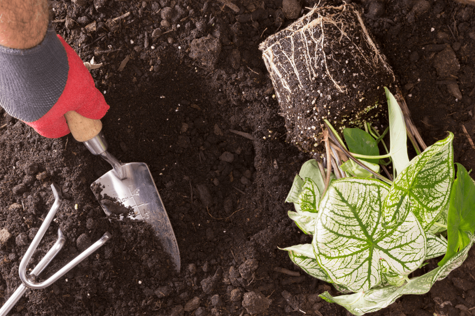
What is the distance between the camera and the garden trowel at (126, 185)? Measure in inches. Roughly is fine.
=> roughly 21 in
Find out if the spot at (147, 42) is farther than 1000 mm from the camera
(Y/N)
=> N
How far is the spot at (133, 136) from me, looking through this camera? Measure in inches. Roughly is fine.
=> roughly 21 in
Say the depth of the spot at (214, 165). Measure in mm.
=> roughly 554 mm
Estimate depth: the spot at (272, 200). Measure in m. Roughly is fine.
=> roughly 0.54 m
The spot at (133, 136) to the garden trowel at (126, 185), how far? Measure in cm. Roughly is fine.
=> roughly 7 cm
